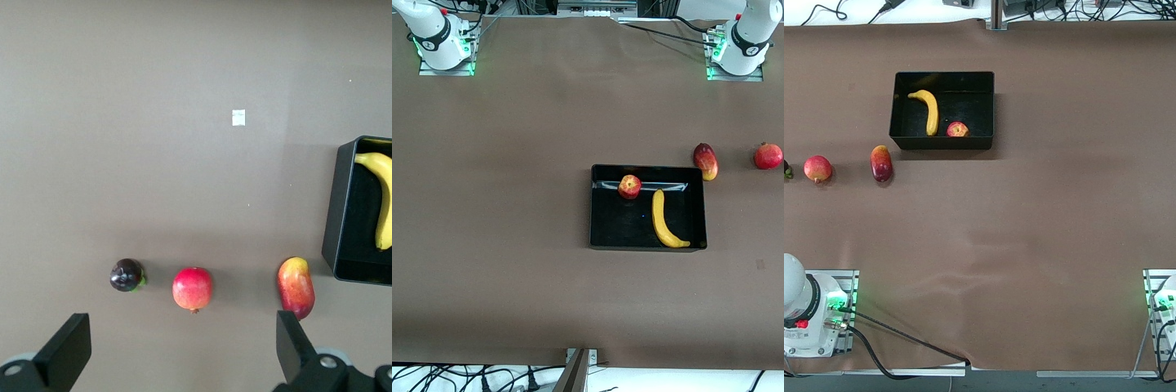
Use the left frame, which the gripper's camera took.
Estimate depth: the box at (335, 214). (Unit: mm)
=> 558 mm or so.
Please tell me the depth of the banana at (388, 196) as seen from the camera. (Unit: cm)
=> Maybe 56.3 cm.
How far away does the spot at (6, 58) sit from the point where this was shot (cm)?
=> Roughly 62.7 cm from the viewpoint.
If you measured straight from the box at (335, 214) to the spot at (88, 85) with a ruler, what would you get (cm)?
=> Somewhere around 52.3 cm.
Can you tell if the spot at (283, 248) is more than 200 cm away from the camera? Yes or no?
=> no
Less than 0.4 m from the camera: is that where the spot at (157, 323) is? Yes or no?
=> no
